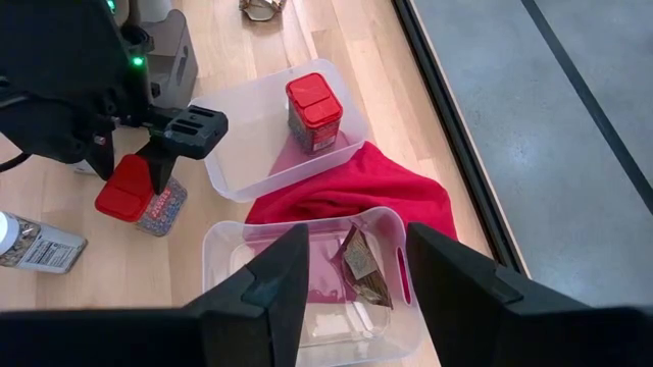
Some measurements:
how far away is the surface at (621, 21) from the camera in this shot

1.80 m

Estimate how far from the lens the surface at (540, 184) is.

1.40 m

distance from camera to the surface at (442, 19)?

1.72 m

Is the surface at (549, 269) less than 2 m away from where the picture was taken?

yes

Depth reading at the surface at (373, 155)?

0.44 m

